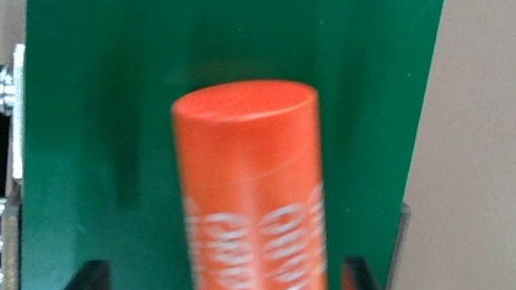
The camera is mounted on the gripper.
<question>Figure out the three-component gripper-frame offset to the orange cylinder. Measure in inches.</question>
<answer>You'd move 0.4 inches to the right, 1.1 inches up and 0.6 inches back.</answer>
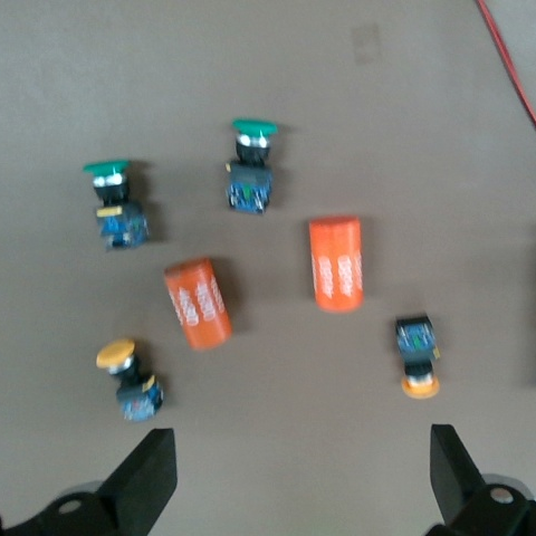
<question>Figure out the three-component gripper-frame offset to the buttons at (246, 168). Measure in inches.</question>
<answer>You'd move 2.6 inches to the left, 5.3 inches up and 8.9 inches forward.</answer>
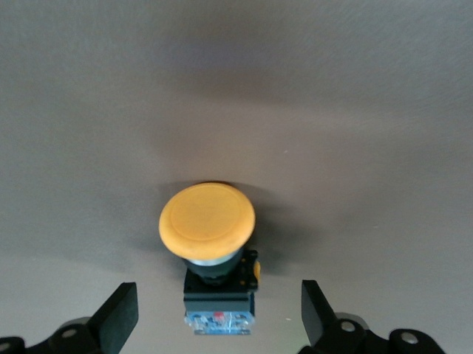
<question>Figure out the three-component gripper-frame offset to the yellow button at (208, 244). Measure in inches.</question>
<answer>You'd move 0.0 inches to the left, 1.7 inches up and 2.0 inches back.</answer>
